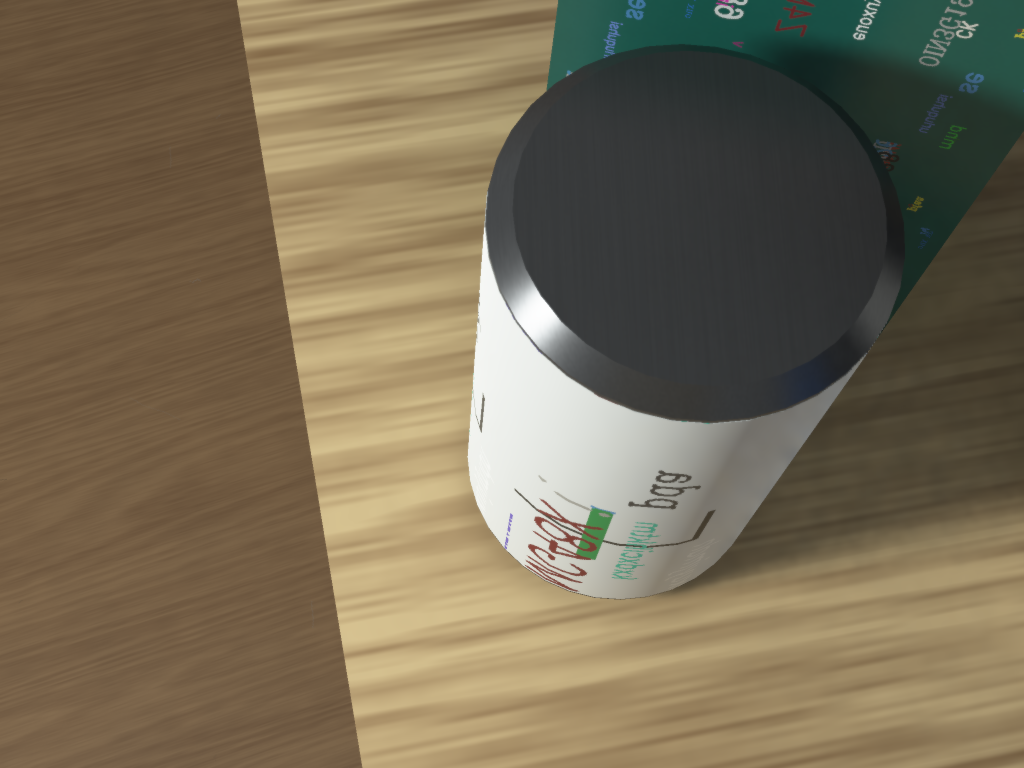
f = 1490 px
Measured in 3D, the distance from the surface at [462, 337] to the can at [668, 309] is 13.4 cm.
The surface at [726, 411] and the surface at [702, 8] differ in depth, and the closer of them is the surface at [726, 411].
The surface at [122, 441] lies at a distance from the surface at [776, 749] of about 79.8 cm.
The distance of the surface at [702, 8] from the surface at [524, 206] is about 5.5 cm.
The range from the camera to the can at [668, 309] is 22.2 cm.
The surface at [691, 639] and the surface at [726, 411] are 12.0 cm apart.
From the viewpoint of this photo, the surface at [462, 337] is 35.2 cm away.
Seen from the camera, the surface at [122, 441] lies further off than the surface at [691, 639] by about 71.7 cm.
